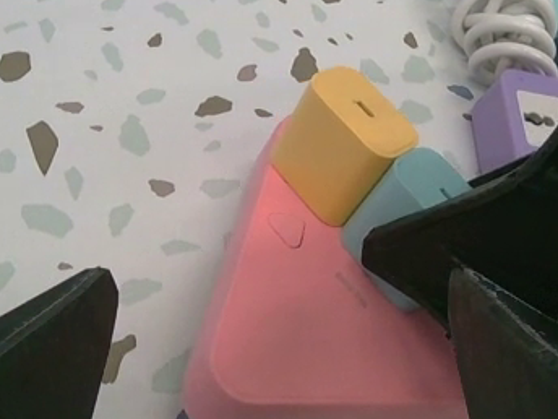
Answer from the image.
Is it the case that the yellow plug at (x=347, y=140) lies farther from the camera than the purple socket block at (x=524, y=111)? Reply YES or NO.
NO.

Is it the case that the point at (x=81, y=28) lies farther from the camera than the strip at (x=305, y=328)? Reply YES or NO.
YES.

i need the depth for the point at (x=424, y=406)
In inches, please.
8 in.

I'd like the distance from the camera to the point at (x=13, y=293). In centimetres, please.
24 cm.

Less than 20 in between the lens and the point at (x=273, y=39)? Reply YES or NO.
YES.

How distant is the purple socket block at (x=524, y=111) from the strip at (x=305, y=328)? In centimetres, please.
17 cm.

